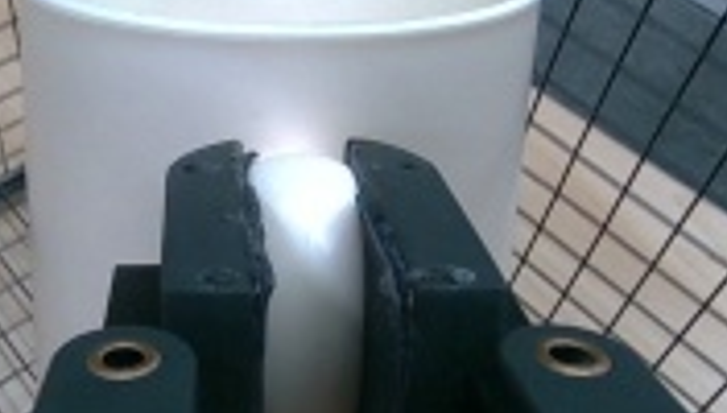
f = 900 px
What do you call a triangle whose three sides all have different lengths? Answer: A scalene triangle
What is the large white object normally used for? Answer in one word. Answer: Drinking
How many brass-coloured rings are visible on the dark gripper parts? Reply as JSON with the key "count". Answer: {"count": 2}
From the camera's point of view, is pixel (592, 159) or pixel (402, 377) farther away? Answer: pixel (592, 159)
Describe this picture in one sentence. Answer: A dark two-fingered gripper is closed around the handle of a white mug, with a black wire grid and a light wooden surface behind it.
So how far away from us is pixel (295, 266) in this picture? Answer in inches. Answer: 3.3
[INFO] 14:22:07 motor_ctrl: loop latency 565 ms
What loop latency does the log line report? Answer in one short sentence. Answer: The reported loop latency is 565 ms.
how far behind the handle seen at (299, 291), depth-wise, is pixel (588, 274)? Answer in inches. Answer: 8.5
